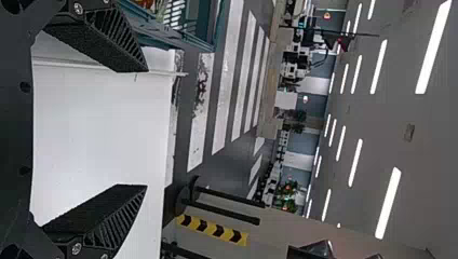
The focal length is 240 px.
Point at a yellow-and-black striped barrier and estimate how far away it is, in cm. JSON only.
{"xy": [228, 234], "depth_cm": 240.9}
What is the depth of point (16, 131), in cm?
12.0
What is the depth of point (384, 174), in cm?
409.1
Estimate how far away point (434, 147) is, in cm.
279.0
